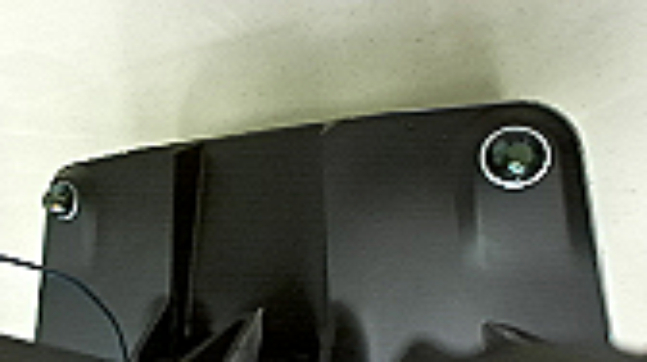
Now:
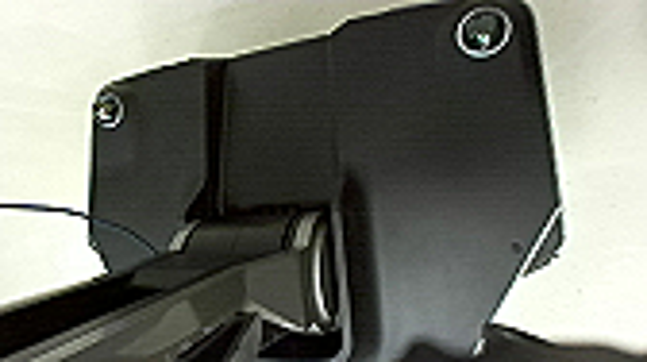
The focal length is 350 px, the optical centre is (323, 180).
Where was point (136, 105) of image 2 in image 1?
[95, 197]
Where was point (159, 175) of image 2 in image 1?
[118, 284]
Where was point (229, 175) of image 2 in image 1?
[200, 287]
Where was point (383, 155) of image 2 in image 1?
[385, 299]
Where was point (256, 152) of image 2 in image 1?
[233, 262]
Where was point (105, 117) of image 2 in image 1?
[59, 210]
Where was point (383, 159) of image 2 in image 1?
[385, 304]
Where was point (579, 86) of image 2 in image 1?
[613, 174]
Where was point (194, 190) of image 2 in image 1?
[157, 310]
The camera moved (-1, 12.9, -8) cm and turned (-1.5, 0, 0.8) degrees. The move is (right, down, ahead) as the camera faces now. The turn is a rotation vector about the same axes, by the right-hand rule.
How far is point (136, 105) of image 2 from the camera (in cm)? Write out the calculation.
Same point in image 1: (95, 197)
Lens distortion: small
Corrected for the turn = (95, 197) rotated by (1.5, 0, -0.8) degrees = (95, 191)
Parallax in y = 191 - 105 = 86 px
Pixels from centre = 191 - 180 = 11 px
Depth = (focal length · move down - pixels from centre · move ahead) / parallax = (350 · 12.9 - 11 · (-8)) / 86 = (4515 - (-88)) / 86 = 4603 / 86 = 53.5 cm
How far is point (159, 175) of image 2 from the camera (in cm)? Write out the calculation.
Same point in image 1: (118, 284)
Lens distortion: small
Corrected for the turn = (118, 284) rotated by (1.5, 0, -0.8) degrees = (121, 277)
Parallax in y = 277 - 175 = 102 px
Pixels from centre = 277 - 180 = 97 px
Depth = (focal length · move down - pixels from centre · move ahead) / parallax = (350 · 12.9 - 97 · (-8)) / 102 = (4515 - (-776)) / 102 = 5291 / 102 = 51.9 cm
